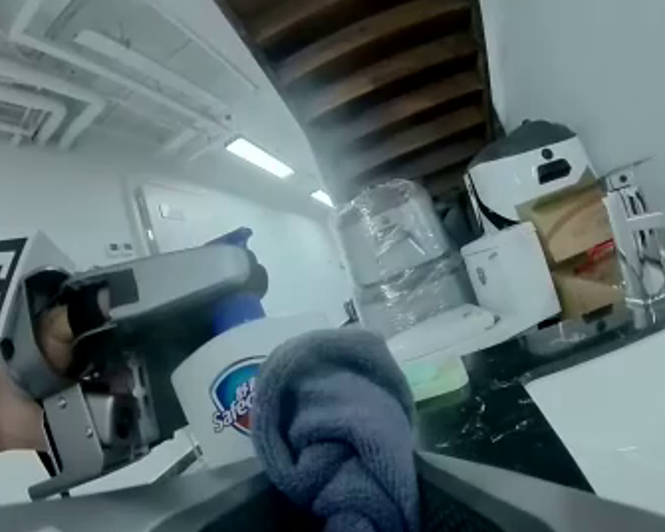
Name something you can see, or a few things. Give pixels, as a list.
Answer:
- bunched-up blue cloth (336, 421)

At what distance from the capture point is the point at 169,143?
2328 millimetres

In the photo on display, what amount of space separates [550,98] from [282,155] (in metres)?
2.765

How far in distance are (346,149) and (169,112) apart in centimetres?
136.9

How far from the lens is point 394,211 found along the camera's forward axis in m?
1.347

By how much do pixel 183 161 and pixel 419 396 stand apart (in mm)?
2953

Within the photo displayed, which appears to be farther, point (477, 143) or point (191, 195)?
point (191, 195)

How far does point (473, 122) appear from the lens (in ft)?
6.364

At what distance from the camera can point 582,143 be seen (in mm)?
1110

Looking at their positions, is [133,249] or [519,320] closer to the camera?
[519,320]

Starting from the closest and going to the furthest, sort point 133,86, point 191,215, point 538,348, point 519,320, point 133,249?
point 538,348, point 519,320, point 133,86, point 133,249, point 191,215

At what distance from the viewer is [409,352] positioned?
974 millimetres

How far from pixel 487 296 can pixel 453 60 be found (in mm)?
1570

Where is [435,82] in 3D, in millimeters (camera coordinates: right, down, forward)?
(649, -1233, 1787)

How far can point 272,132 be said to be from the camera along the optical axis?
295.8 centimetres

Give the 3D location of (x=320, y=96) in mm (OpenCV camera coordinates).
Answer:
(-89, -1062, 1789)

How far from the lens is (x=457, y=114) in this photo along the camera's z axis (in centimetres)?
196.5

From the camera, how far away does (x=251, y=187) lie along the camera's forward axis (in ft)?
12.017
